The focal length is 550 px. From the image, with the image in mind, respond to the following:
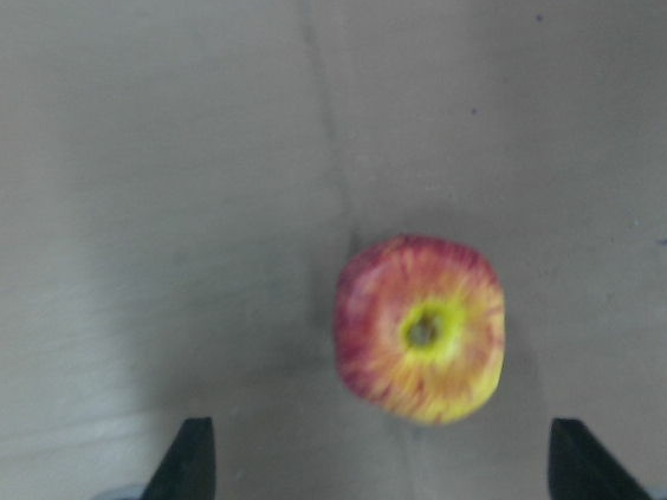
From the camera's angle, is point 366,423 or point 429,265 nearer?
point 429,265

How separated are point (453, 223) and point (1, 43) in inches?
8.13

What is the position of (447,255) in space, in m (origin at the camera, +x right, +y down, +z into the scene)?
(0.038, 0.002, 0.183)

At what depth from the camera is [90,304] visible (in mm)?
242

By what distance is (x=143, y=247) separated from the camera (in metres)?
0.240

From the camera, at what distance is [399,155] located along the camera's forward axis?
23.8cm

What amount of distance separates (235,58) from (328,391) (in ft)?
0.492

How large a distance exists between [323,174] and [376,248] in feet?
0.215

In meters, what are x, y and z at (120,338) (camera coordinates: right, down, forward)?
(-0.094, 0.039, 0.244)

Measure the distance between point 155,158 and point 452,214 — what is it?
5.13 inches

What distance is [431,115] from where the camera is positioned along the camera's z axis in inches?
9.32

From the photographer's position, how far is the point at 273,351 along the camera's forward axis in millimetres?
245

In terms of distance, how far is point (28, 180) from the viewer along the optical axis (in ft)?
0.779

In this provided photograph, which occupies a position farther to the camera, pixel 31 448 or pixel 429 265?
pixel 31 448

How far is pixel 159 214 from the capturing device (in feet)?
0.784

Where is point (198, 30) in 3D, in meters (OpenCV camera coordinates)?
(-0.057, -0.092, 0.232)

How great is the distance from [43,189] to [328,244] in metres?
0.125

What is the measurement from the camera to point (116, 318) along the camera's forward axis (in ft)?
0.797

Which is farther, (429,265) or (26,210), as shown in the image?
(26,210)

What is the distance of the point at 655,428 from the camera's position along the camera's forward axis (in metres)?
0.252

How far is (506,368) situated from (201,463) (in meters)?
0.161
